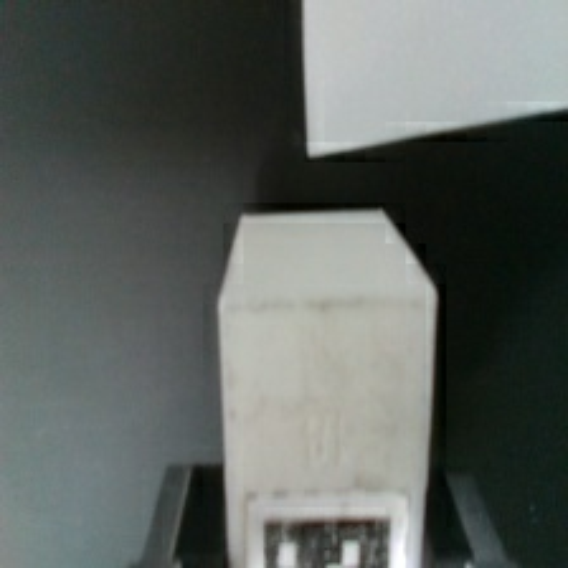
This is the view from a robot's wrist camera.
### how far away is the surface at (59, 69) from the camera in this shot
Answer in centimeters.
The camera is 8 cm from the surface at (59, 69).

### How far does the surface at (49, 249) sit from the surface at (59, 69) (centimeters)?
Straight line: 2 cm.

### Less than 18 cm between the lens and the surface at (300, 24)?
yes

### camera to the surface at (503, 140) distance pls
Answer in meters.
Looks like 0.09 m.

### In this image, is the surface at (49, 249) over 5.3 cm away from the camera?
yes

